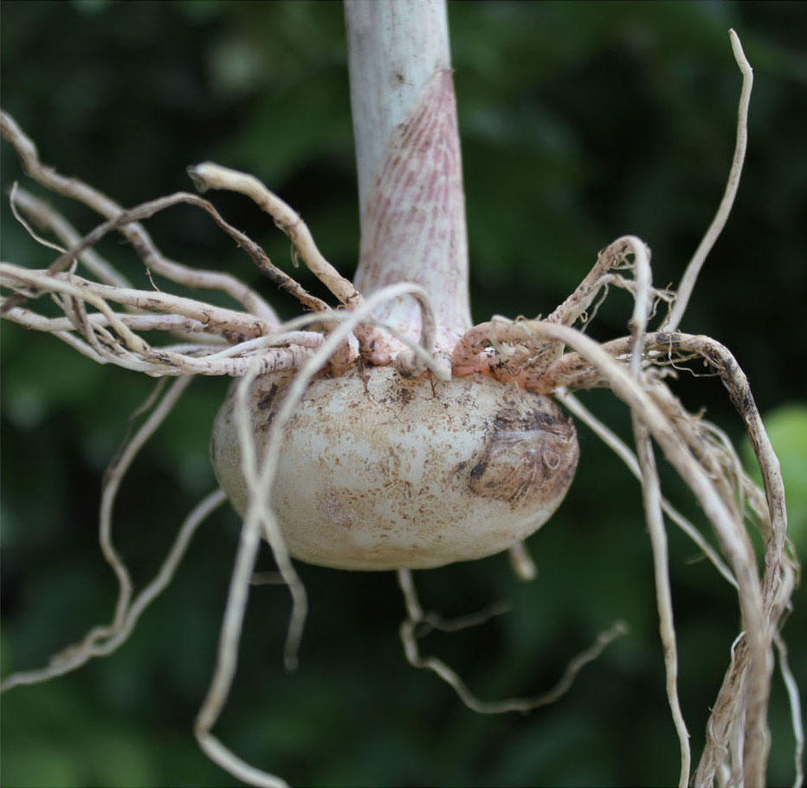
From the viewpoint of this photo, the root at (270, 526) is 17cm away.
